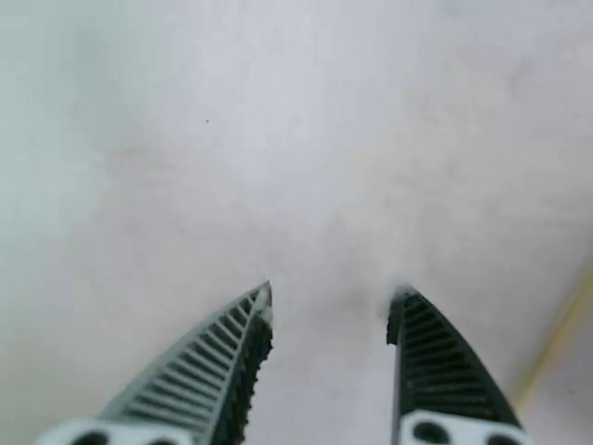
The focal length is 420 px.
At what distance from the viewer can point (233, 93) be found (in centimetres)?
13.4

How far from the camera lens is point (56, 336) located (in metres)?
0.145

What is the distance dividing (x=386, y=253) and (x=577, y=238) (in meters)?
0.055

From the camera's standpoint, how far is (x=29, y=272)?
0.145 meters

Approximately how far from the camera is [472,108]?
0.125 m

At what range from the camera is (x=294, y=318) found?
0.135m

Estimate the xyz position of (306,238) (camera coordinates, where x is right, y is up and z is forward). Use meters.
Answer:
(0.006, -0.007, 0.133)

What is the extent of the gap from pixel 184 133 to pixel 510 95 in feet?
0.328

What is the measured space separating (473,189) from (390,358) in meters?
0.057

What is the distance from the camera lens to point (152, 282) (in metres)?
0.140

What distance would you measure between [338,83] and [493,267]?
0.073m

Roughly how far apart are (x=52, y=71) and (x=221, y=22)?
6.0cm

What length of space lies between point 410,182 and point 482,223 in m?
0.024

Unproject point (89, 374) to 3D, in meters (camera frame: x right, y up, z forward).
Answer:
(-0.067, -0.053, 0.144)

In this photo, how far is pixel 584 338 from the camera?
0.126 meters

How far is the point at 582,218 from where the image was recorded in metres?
0.123

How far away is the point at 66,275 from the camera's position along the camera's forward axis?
14.4cm

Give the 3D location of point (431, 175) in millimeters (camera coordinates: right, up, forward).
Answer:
(44, 13, 128)
